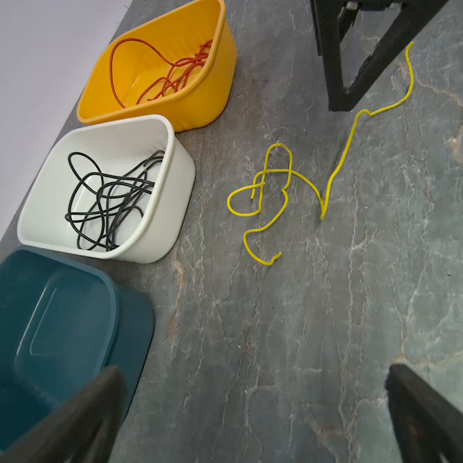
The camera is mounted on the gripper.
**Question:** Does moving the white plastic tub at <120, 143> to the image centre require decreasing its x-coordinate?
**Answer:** No.

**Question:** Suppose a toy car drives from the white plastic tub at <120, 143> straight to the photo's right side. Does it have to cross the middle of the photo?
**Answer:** Yes.

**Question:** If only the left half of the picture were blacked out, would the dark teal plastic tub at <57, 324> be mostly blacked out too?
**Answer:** Yes.

